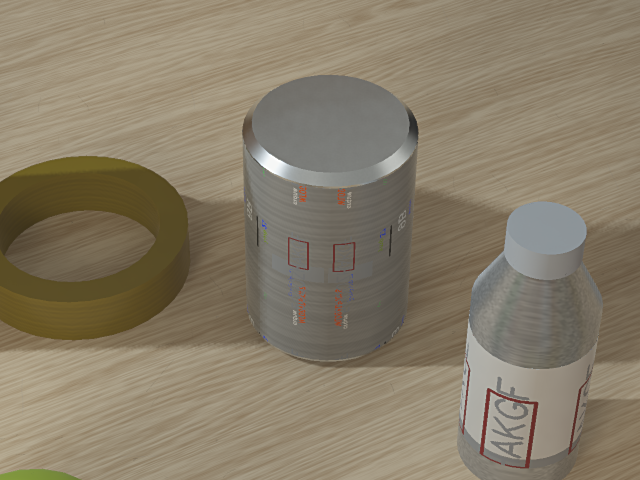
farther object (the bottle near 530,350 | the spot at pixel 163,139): the spot at pixel 163,139
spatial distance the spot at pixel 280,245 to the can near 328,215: 3 cm
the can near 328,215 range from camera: 69 cm
